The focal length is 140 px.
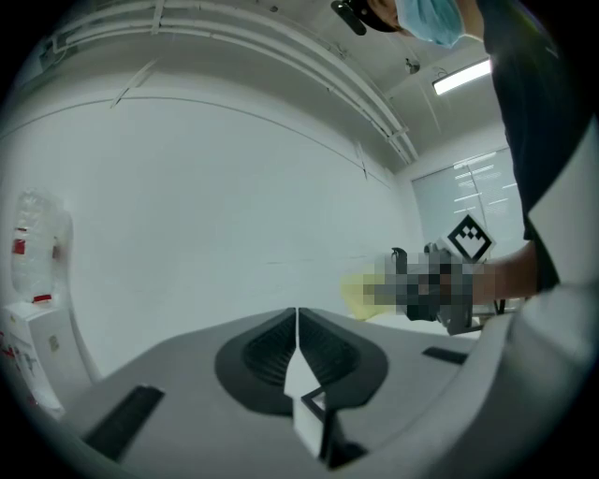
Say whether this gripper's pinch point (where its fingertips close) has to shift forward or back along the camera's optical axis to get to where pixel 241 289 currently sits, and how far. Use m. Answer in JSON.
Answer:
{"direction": "forward", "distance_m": 0.555}

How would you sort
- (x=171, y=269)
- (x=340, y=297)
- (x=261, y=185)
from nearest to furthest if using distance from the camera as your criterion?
(x=171, y=269) < (x=261, y=185) < (x=340, y=297)

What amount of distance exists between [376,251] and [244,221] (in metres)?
1.386

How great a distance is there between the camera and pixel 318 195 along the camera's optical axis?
1.080 meters

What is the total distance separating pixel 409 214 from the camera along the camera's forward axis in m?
2.241

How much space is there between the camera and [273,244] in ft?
2.650

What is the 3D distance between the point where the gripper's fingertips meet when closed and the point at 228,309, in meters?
0.682

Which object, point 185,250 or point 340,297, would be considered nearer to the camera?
point 185,250

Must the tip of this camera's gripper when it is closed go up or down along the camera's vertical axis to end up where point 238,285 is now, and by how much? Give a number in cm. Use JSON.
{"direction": "down", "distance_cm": 18.5}

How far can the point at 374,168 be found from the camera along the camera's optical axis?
191.0 cm

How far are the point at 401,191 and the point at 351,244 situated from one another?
7.060 feet

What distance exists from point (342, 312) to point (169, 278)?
1.135 m

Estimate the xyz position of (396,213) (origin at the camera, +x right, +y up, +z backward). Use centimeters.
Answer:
(160.8, 41.8, -205.7)

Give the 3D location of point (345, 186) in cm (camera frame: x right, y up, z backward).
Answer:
(46.4, 52.5, -132.7)

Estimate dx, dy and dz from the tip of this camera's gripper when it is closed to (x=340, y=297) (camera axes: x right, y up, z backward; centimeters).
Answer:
(30.9, -40.8, -91.9)

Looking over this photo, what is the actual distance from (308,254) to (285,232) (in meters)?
0.215

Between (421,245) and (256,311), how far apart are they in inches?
110.23

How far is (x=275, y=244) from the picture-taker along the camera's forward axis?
814 mm

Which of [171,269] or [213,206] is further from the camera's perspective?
[213,206]

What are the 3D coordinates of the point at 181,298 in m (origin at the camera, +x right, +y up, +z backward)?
(-0.539, -0.274, -0.503)

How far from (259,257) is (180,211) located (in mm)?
471

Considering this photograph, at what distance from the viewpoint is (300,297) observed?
0.841 meters

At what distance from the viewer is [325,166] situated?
47.45 inches

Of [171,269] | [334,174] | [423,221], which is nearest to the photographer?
[171,269]

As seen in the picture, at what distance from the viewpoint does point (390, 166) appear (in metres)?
2.476

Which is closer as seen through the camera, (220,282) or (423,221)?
(220,282)

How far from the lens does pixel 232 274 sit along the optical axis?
2.154ft
